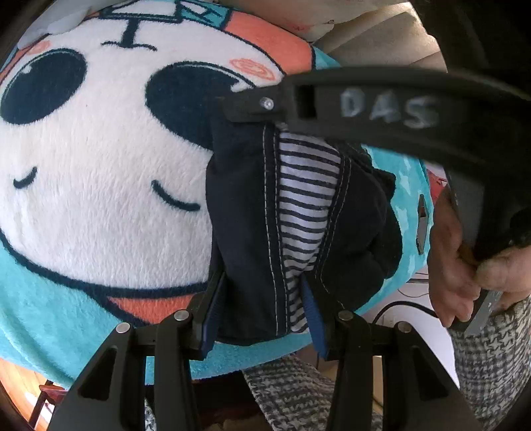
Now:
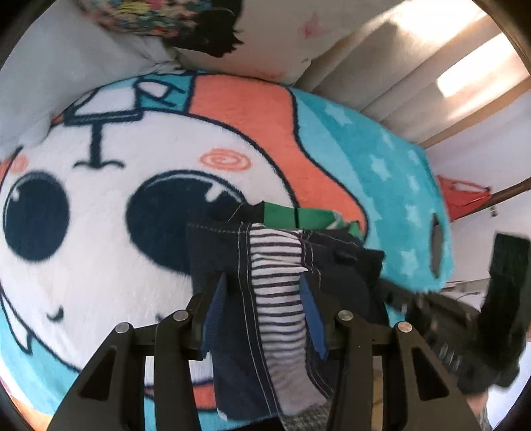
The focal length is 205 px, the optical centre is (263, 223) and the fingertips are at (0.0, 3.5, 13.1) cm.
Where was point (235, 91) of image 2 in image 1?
[265, 27]
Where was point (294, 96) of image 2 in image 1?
[314, 50]
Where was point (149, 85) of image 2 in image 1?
[190, 4]
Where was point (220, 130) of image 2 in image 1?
[250, 48]
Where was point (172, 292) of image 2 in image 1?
[178, 160]
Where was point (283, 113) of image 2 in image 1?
[304, 56]
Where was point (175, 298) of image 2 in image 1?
[180, 166]
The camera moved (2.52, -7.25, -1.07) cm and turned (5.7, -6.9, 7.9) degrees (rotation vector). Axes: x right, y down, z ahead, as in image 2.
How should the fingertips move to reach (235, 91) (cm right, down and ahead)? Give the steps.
In image 1: (265, 27)
Lens distortion: too large to triangulate
Estimated depth ≈ 20.8 cm
Right of the camera ≈ -3.4 cm
Down from the camera ≈ -15.9 cm
Offset = (right, down, depth) − fingertips = (-3.4, -15.9, 20.8) − (0.0, 3.5, 13.1) = (-3.4, -19.4, 7.7) cm
Between the fingers? no
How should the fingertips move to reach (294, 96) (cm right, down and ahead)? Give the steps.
In image 1: (314, 50)
Lens distortion: too large to triangulate
Estimated depth ≈ 24.8 cm
Right of the camera ≈ 4.4 cm
Down from the camera ≈ -17.9 cm
Offset = (right, down, depth) − fingertips = (4.4, -17.9, 24.8) − (0.0, 3.5, 13.1) = (4.4, -21.4, 11.7) cm
Between the fingers? no
